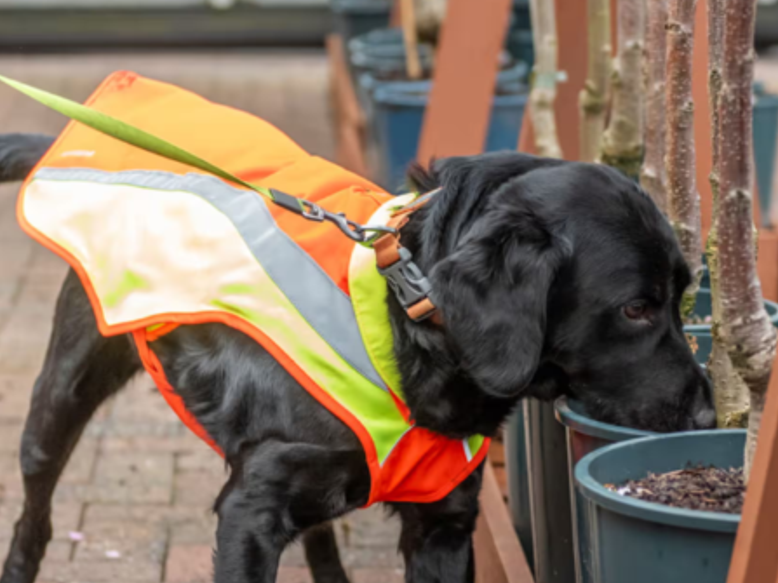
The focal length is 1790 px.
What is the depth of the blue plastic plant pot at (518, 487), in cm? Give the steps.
Edges: (522, 404), (532, 570)
True size ~ 37.6 cm
Size in the image = sqrt((532 - 522)**2 + (570 - 404)**2) = 166 px
Distance from the camera = focal length * true size / size in the image = 1790 * 37.6 / 166 = 405.4 cm
